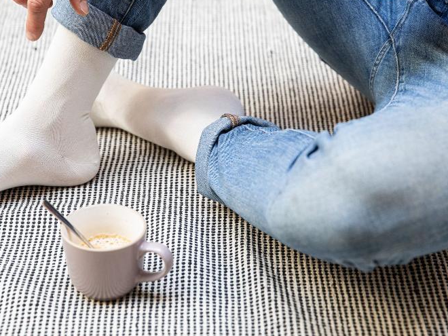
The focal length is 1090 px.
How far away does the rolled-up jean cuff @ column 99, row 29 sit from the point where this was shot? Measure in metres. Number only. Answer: 1.32
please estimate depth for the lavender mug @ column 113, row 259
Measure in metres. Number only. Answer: 1.16
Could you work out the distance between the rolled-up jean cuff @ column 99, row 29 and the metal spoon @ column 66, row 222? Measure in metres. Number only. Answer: 0.26
